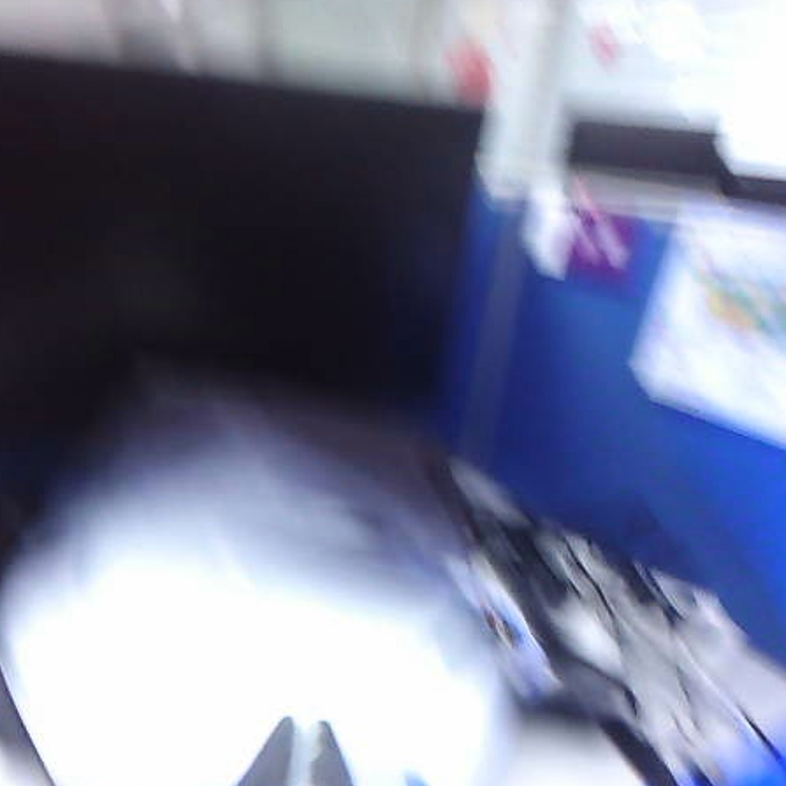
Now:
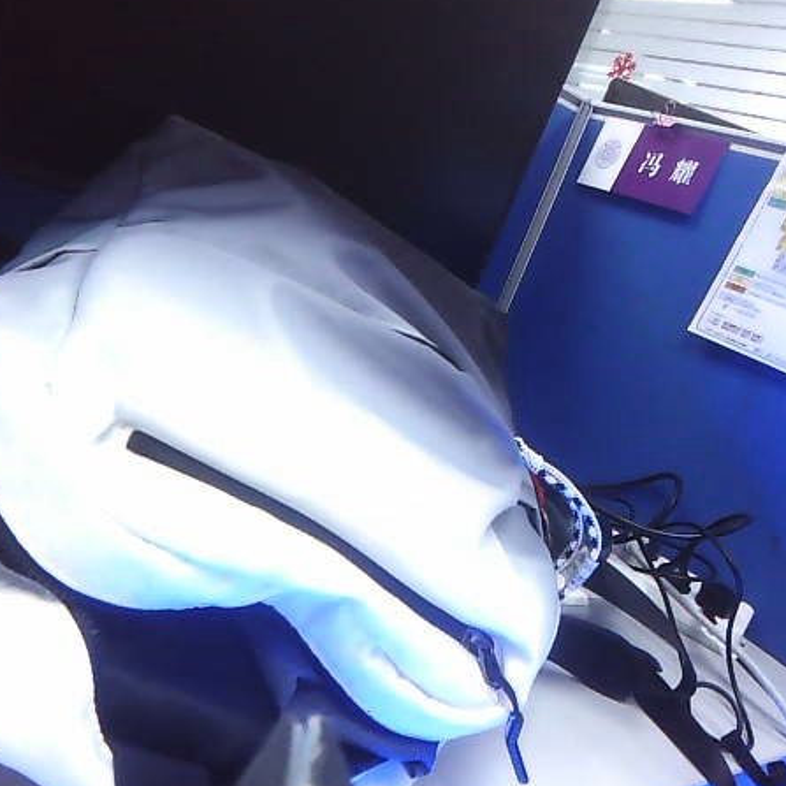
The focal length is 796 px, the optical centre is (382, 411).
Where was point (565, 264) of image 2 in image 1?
[524, 311]
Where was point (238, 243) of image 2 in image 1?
[189, 488]
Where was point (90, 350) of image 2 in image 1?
[91, 628]
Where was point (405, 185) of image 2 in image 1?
[344, 326]
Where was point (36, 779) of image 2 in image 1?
out of view
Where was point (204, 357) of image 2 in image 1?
[172, 605]
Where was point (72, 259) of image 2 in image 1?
[74, 539]
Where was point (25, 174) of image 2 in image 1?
[39, 424]
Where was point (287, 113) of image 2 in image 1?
[228, 312]
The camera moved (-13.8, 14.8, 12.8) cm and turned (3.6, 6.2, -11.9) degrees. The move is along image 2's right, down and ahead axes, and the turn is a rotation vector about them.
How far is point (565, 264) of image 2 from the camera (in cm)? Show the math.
In image 1: (524, 311)
Lens distortion: small
With the camera's turn undone = (524, 311) rotated by (-3.6, -6.2, 11.9) degrees = (449, 384)
Shift in y = 384 - 264 = 120 px
Pixels from centre = 384 - 411 = -27 px
Depth = (focal length * move down - pixels from centre * move ahead) / shift = (796 * 14.8 - (-27) * 12.8) / 120 = (11780.8 - (-345.6)) / 120 = 12126.4 / 120 = 101.1 cm
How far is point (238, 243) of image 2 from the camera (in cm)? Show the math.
In image 1: (189, 488)
Lens distortion: small
With the camera's turn undone = (189, 488) rotated by (-3.6, -6.2, 11.9) degrees = (76, 490)
Shift in y = 490 - 243 = 247 px
Pixels from centre = 490 - 411 = 79 px
Depth = (focal length * move down - pixels from centre * move ahead) / shift = (796 * 14.8 - 79 * 12.8) / 247 = (11780.8 - 1011.2) / 247 = 10769.6 / 247 = 43.6 cm
